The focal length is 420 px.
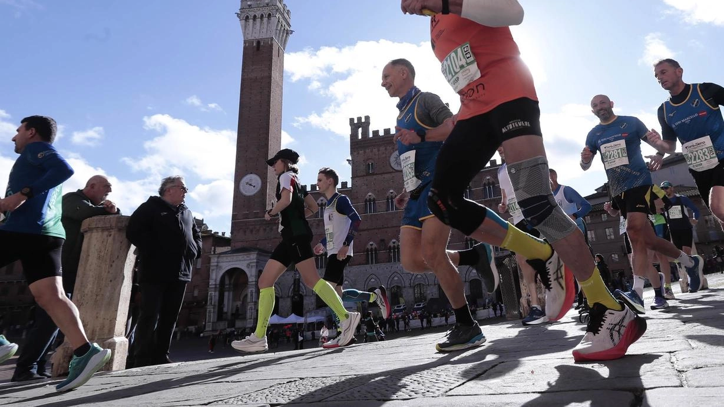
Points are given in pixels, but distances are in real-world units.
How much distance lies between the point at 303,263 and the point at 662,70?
4.21 meters

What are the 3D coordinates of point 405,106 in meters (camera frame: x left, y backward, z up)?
(-0.34, -3.37, 0.77)

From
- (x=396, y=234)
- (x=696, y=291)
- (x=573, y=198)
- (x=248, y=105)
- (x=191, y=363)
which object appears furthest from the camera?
(x=248, y=105)

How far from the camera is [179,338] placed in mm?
34500

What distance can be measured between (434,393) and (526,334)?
2208 millimetres

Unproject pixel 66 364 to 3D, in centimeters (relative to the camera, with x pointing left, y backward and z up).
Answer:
(261, -376, -142)

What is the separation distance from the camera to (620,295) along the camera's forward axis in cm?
223

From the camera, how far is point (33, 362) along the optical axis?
392 centimetres

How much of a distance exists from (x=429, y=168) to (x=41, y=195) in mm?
2718

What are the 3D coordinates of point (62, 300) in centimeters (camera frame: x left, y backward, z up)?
(199, -281, -64)

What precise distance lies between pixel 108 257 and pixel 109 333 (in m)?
0.72

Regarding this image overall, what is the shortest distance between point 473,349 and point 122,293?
338 cm

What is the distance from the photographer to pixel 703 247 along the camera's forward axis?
133 feet

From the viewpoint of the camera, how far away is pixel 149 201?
4.83 m

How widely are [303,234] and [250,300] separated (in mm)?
30364

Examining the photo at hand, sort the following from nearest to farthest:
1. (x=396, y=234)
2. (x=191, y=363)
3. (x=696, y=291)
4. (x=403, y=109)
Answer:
(x=403, y=109) < (x=191, y=363) < (x=696, y=291) < (x=396, y=234)

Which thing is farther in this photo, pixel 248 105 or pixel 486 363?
pixel 248 105

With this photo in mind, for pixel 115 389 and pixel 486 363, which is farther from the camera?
pixel 115 389

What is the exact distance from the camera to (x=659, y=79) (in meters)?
4.38

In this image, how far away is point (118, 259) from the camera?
13.6 ft

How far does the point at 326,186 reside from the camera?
577cm

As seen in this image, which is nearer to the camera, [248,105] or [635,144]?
[635,144]

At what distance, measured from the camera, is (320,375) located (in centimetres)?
203
